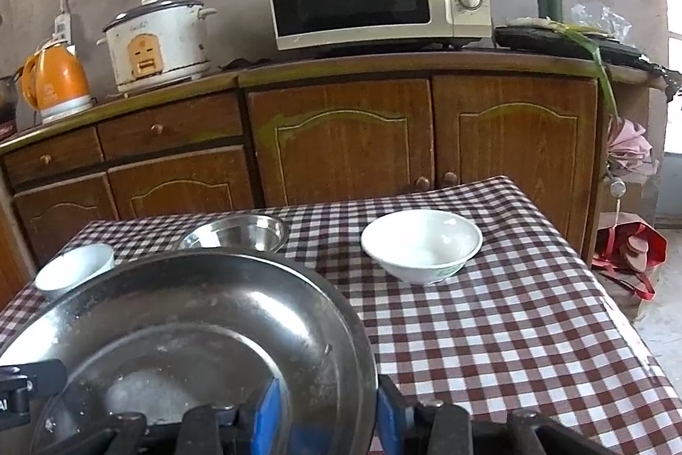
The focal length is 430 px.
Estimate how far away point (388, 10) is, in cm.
73.7
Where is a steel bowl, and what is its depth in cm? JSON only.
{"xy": [256, 232], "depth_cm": 61.6}
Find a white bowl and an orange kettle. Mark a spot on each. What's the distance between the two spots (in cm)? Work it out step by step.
White bowl: pixel (421, 247), depth ≈ 56.4 cm
Orange kettle: pixel (53, 79), depth ≈ 91.5 cm
Gap in the image plane ≈ 102.5 cm
Depth gap = 91.5 - 56.4 = 35.1 cm
Total distance = sqrt(gap in the image plane^2 + depth gap^2) = sqrt(102.5^2 + 35.1^2) = 108.3 cm
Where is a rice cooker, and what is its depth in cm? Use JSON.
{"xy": [154, 43], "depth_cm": 85.6}
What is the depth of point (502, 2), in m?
0.992
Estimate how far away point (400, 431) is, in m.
0.095
